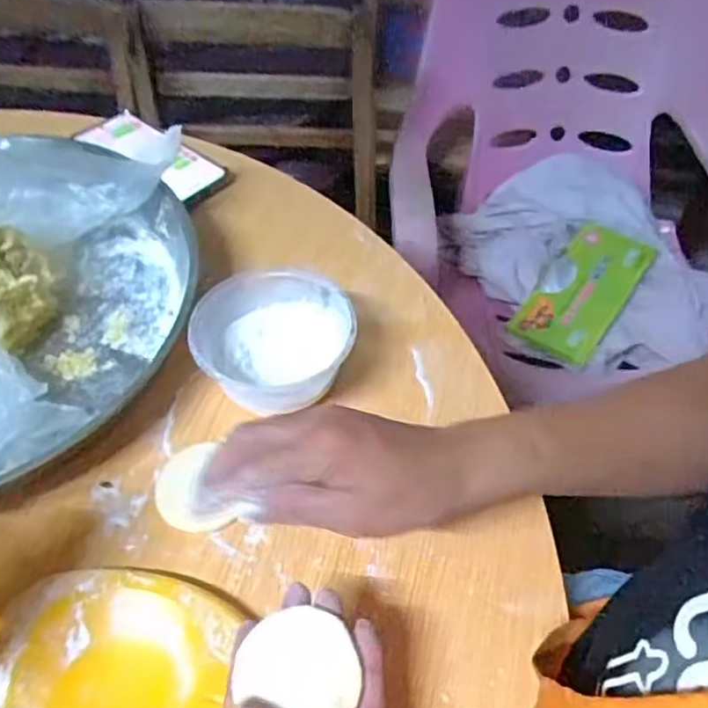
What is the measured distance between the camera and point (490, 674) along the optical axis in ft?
1.275

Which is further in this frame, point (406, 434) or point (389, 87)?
point (389, 87)

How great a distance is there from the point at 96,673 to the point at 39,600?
0.058 meters

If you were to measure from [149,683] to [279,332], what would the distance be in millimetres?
257

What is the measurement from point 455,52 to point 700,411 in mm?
1120

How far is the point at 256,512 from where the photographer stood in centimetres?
34.3

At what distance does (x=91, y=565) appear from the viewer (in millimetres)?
430

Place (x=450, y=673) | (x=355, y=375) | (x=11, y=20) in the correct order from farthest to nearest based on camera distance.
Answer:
(x=11, y=20), (x=355, y=375), (x=450, y=673)

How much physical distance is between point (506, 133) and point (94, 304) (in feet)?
3.010

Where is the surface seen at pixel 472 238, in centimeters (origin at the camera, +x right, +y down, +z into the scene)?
(20.7, -20.0, 115.4)

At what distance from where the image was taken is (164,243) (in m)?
0.594

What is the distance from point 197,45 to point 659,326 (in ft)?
2.661

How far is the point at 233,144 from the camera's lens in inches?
43.21

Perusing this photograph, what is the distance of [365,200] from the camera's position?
1.154 m

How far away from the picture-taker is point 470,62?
4.296 ft

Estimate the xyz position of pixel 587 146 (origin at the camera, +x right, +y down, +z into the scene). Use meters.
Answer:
(0.446, -0.396, 1.253)

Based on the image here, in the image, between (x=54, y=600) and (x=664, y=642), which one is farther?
(x=54, y=600)

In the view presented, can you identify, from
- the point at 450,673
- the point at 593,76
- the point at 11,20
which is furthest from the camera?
the point at 593,76

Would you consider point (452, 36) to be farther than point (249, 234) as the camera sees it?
Yes

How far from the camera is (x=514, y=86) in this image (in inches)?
46.05

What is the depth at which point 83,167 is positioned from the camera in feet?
1.874

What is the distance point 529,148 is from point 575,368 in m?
0.472

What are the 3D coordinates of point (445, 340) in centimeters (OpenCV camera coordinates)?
(7.5, -1.1, 54.4)
